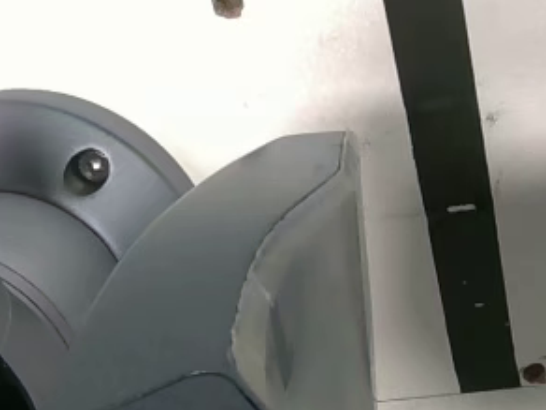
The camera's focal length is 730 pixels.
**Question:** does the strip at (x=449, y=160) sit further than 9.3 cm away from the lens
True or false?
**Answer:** True.

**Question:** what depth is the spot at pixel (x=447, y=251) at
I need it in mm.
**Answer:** 217 mm.

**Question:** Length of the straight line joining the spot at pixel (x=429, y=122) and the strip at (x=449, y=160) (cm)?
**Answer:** 1.3 cm.

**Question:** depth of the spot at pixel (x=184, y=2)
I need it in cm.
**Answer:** 19.8 cm.

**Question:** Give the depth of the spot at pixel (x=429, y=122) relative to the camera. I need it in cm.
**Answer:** 20.0 cm.

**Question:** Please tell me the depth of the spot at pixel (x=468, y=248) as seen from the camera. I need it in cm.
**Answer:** 21.5 cm.

